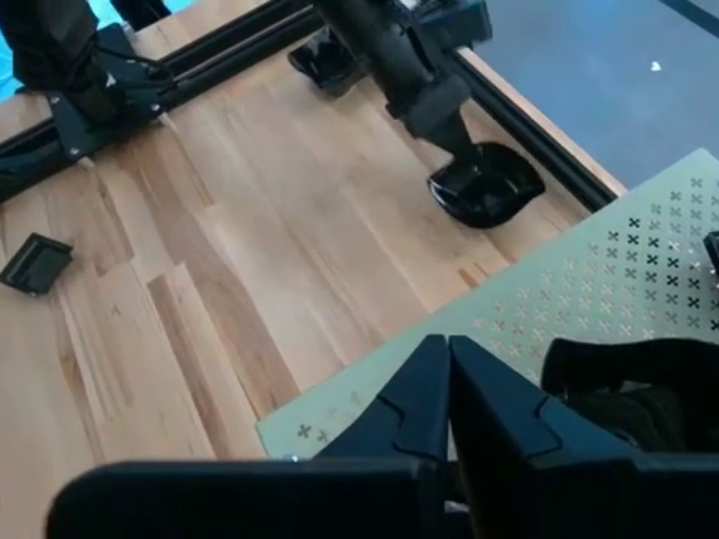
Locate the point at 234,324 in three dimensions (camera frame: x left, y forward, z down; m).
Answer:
(0.118, 0.479, 0.053)

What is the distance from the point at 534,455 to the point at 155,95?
26.30 inches

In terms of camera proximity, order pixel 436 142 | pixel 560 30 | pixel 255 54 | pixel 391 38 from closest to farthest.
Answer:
pixel 391 38 < pixel 436 142 < pixel 255 54 < pixel 560 30

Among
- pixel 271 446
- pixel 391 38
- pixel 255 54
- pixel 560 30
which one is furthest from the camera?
pixel 560 30

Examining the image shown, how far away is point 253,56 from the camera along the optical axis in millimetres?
642

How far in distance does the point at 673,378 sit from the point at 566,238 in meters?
0.097

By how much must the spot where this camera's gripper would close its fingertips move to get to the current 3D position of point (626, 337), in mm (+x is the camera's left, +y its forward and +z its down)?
(-119, 135, 17)

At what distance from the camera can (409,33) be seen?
0.400 m

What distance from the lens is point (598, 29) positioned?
170.0 cm

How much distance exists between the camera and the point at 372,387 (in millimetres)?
264

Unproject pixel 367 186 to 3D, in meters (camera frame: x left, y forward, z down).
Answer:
(-0.010, 0.517, -0.088)

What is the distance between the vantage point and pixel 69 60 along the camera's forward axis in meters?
0.533

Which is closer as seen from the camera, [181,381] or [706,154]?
[706,154]

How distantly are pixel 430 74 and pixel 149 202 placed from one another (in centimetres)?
35.4

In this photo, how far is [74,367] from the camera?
498 mm

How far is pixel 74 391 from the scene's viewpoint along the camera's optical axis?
0.486m

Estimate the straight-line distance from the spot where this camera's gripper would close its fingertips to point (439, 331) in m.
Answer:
0.164

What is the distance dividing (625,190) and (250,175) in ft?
1.288

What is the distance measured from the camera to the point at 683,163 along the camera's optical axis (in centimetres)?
27.9

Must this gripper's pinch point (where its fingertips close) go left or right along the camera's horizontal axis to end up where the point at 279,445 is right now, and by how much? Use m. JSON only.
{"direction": "left", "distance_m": 0.063}

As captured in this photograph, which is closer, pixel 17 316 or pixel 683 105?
pixel 17 316

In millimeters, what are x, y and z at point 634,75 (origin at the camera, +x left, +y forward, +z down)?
(-941, 1569, -665)

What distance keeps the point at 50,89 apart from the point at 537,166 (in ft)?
1.731

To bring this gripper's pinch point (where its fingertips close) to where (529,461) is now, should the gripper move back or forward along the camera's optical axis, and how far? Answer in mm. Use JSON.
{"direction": "back", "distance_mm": 53}

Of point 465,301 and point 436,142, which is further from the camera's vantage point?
point 436,142

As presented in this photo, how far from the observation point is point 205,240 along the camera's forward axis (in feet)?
1.748
